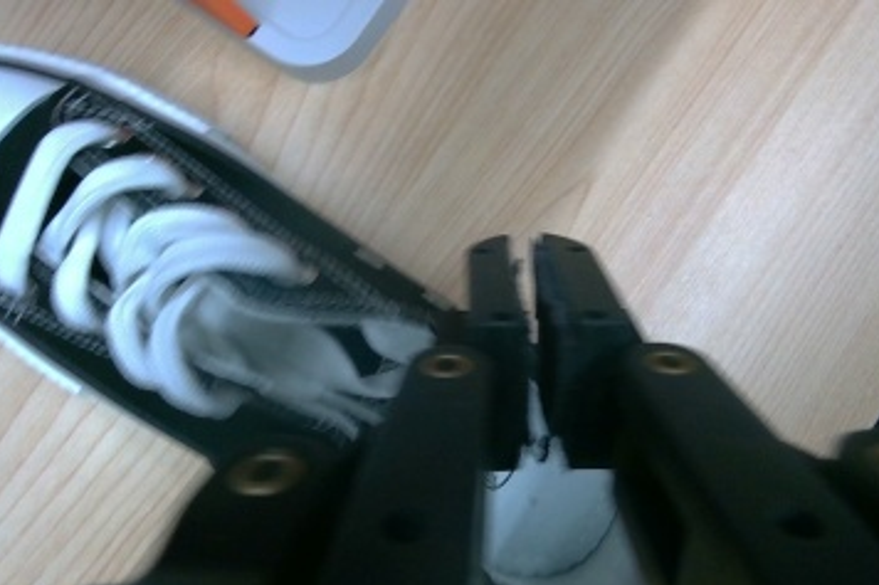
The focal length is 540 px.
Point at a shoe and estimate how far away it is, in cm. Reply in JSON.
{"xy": [171, 287], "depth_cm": 13.9}
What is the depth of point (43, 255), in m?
0.14
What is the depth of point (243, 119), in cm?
18.8
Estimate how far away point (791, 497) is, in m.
0.05
